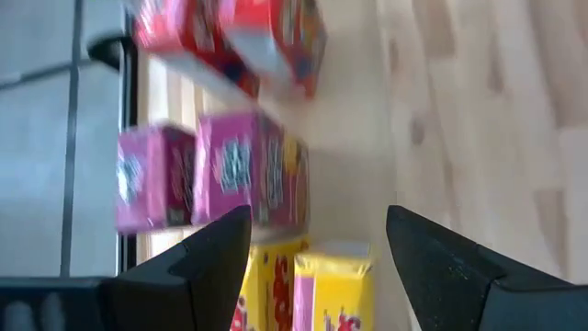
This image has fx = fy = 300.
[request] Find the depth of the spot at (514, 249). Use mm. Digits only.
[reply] 349
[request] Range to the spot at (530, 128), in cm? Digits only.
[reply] 36.2
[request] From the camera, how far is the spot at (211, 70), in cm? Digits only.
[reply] 24.3
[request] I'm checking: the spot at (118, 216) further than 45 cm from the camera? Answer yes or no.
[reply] no
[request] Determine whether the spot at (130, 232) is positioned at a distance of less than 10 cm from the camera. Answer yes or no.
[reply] no
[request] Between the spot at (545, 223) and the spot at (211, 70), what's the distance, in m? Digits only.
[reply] 0.401
